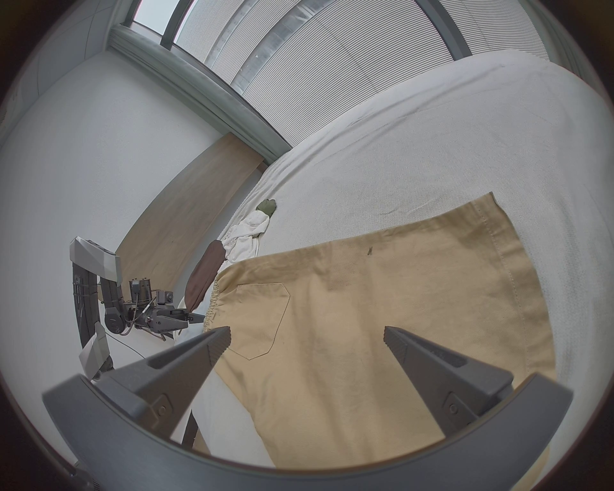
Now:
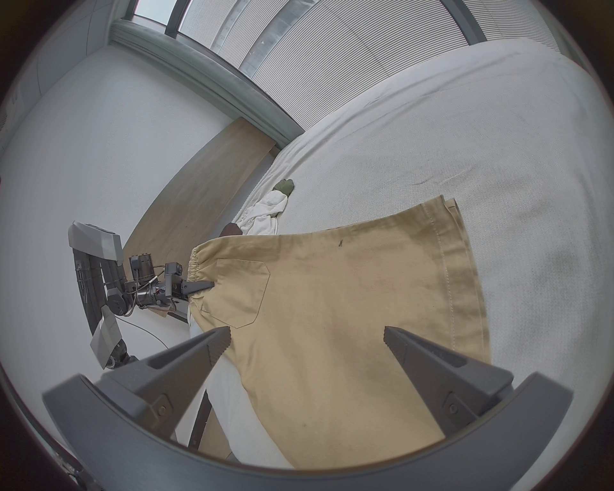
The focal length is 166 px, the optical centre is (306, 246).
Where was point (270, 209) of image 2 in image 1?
[252, 229]
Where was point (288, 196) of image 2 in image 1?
[270, 216]
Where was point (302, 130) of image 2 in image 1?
[289, 147]
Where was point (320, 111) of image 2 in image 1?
[307, 128]
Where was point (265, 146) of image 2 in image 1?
[253, 162]
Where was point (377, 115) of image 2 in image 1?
[357, 137]
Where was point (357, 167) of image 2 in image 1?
[333, 192]
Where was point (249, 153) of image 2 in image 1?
[237, 169]
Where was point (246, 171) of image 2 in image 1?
[233, 186]
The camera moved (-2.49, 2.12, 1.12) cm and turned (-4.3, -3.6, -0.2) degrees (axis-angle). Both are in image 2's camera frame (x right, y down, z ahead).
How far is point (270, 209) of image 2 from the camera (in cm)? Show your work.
In image 1: (252, 229)
Lens distortion: small
Without the rotation = (252, 229) rotated by (4.3, 3.6, 0.2) degrees = (263, 217)
Disparity in y = 217 - 209 = 8 px, too small to triangulate
Depth by eye: about 46.6 cm
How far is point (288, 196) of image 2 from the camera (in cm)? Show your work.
In image 1: (270, 216)
Lens distortion: small
Without the rotation = (270, 216) rotated by (4.3, 3.6, 0.2) degrees = (280, 203)
Disparity in x = 280 - 288 = -8 px, too small to triangulate
Depth by eye: about 49.7 cm
